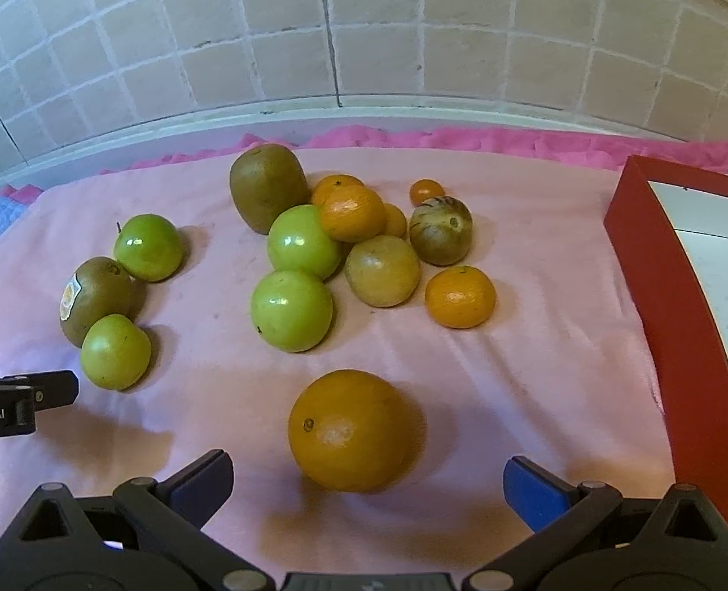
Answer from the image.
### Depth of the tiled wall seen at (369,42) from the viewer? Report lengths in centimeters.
32.2 centimeters

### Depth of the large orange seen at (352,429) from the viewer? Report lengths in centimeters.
16.4 centimeters

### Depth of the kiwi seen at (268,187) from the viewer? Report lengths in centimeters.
27.1 centimeters

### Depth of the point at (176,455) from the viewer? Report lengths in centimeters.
21.0 centimeters

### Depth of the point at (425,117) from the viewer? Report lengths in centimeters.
36.3 centimeters

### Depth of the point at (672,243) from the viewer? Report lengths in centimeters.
19.5 centimeters

